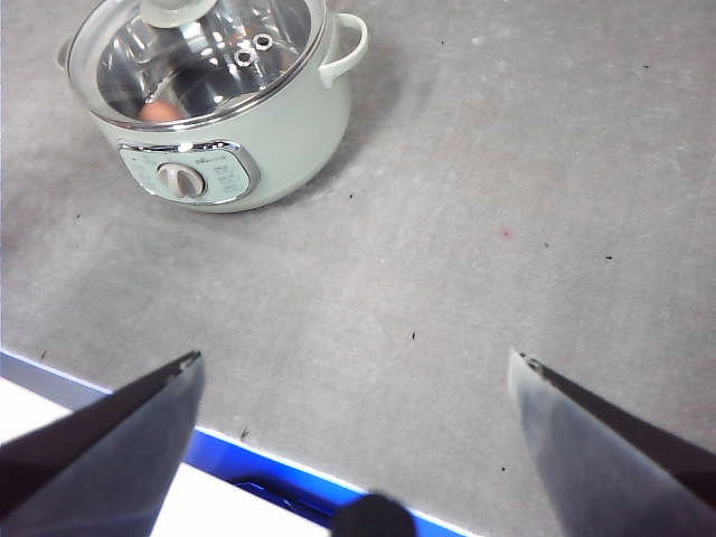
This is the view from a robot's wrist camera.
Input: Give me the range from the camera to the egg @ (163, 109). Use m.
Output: Around 0.510 metres.
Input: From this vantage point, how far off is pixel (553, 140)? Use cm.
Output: It's roughly 50.8 centimetres from the lens.
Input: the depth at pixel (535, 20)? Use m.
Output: Maybe 0.591 metres.
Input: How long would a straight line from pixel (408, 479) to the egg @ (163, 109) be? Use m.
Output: About 0.417 metres.
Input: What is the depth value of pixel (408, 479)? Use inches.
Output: Approximately 15.0 inches.
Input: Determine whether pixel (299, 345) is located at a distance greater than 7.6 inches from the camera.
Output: yes
